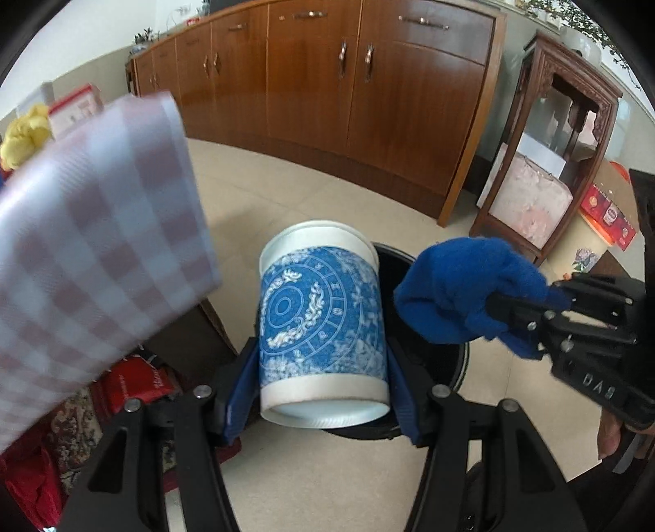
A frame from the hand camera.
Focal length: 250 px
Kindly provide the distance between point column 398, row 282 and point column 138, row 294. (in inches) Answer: Roughly 12.6in in a straight line.
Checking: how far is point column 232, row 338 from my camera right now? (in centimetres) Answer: About 48.3cm from the camera.
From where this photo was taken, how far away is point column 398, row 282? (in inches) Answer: About 13.6in.
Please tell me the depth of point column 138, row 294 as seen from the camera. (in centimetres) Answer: Around 9.3cm.
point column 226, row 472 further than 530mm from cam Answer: No
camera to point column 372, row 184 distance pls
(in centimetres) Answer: It's about 84.6cm away.
